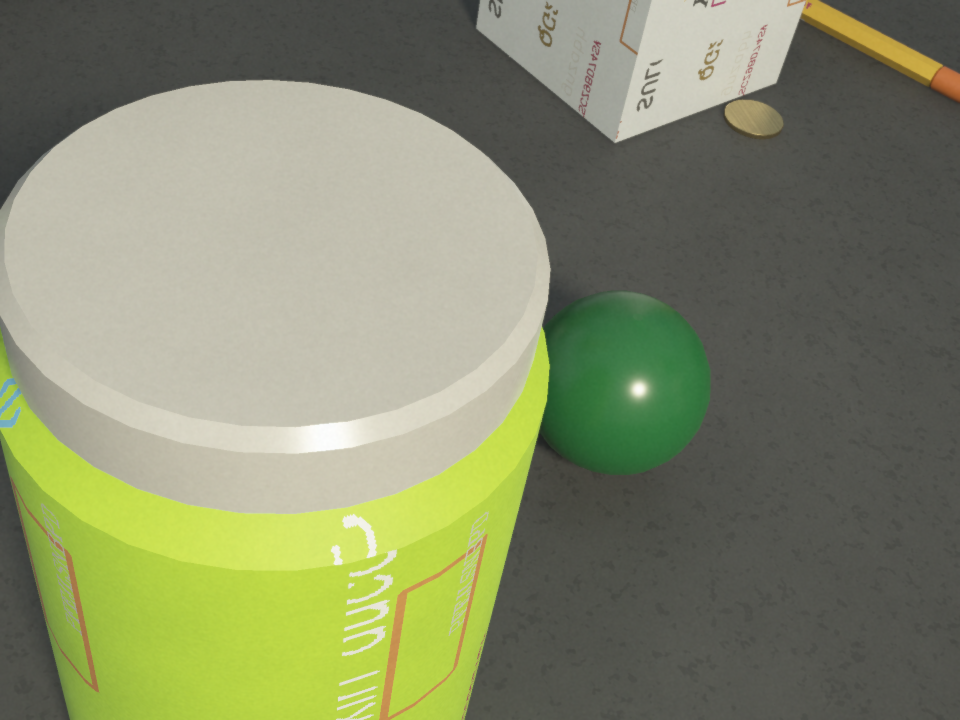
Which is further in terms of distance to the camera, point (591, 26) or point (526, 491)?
point (591, 26)

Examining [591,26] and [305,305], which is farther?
[591,26]

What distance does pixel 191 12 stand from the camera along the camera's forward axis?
1.311 ft

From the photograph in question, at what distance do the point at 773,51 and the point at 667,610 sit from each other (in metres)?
0.221

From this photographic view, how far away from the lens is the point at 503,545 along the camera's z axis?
0.567 ft

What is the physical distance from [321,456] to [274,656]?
0.037 metres

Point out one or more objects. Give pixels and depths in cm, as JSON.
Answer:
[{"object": "ball", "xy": [623, 383], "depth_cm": 25.4}, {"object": "coin", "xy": [753, 119], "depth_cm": 39.6}]

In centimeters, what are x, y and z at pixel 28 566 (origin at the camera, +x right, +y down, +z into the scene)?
(-9.4, 4.3, 24.7)

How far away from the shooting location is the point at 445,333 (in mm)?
141

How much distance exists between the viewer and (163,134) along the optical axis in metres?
0.160

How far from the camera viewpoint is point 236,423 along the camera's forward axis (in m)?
0.127

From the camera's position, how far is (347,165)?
160 millimetres

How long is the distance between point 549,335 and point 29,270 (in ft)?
0.477

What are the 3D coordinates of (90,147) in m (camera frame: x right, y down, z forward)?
(-0.051, -0.028, 0.156)

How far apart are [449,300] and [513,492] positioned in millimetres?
31

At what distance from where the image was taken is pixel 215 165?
157mm

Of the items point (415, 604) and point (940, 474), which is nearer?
point (415, 604)

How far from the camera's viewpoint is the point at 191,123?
162mm
